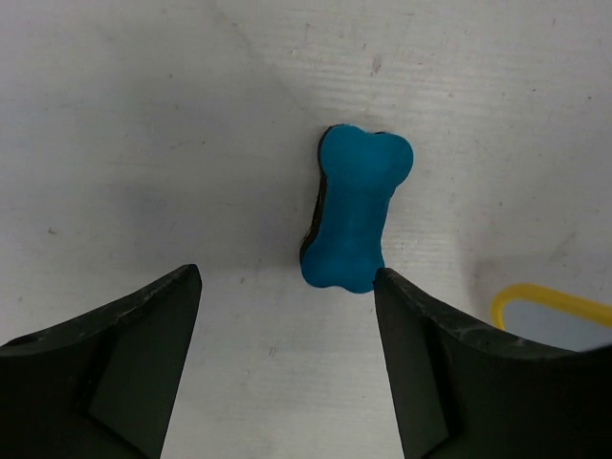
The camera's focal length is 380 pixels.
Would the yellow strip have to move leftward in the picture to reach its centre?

yes

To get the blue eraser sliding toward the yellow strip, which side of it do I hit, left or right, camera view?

left

